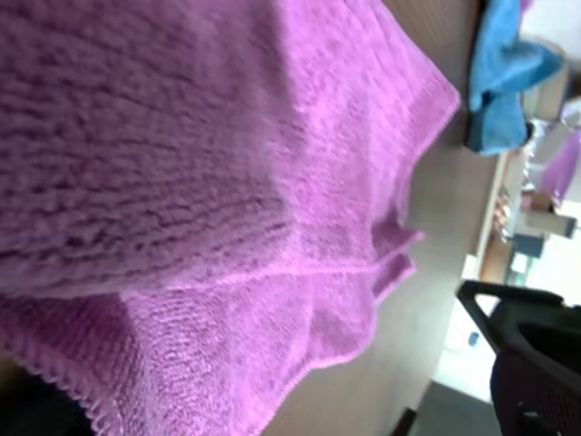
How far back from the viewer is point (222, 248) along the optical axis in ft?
0.373

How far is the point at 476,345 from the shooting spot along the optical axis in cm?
341.4

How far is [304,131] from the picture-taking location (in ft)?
0.502

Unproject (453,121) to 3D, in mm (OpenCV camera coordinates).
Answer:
(175, -103, 413)

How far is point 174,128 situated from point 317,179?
7.8cm

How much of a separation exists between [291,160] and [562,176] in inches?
69.59

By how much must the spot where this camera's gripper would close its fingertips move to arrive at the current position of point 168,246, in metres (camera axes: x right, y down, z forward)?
(-0.033, -0.027, 0.003)

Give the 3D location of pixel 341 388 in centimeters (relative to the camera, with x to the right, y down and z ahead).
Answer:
(3.9, 12.8, 29.3)

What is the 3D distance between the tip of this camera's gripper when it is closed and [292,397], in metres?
0.137

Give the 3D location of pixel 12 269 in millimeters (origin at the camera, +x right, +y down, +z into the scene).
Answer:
(-50, 9, 72)

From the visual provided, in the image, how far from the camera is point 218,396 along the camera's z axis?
139 mm

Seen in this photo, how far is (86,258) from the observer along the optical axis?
0.082 metres

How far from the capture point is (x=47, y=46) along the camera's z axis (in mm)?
74

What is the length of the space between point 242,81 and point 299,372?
138 mm

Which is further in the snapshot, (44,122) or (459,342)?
(459,342)

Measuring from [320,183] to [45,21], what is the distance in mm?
114

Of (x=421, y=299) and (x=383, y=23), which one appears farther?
(x=421, y=299)

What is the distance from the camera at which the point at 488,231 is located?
1.157 metres

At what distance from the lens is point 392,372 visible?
1.455 ft

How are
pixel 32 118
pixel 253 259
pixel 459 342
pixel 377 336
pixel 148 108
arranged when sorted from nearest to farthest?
1. pixel 32 118
2. pixel 148 108
3. pixel 253 259
4. pixel 377 336
5. pixel 459 342

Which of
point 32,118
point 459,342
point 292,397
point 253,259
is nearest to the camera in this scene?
point 32,118

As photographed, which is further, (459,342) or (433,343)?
(459,342)

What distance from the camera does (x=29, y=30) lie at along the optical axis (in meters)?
0.072

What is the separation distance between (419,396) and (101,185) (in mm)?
746

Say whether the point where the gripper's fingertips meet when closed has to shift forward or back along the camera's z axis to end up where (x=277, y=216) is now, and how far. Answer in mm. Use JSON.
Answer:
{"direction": "forward", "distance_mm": 42}

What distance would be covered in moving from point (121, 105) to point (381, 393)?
0.414 metres

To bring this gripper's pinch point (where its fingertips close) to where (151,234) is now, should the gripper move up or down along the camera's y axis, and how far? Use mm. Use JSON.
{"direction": "up", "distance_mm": 30}
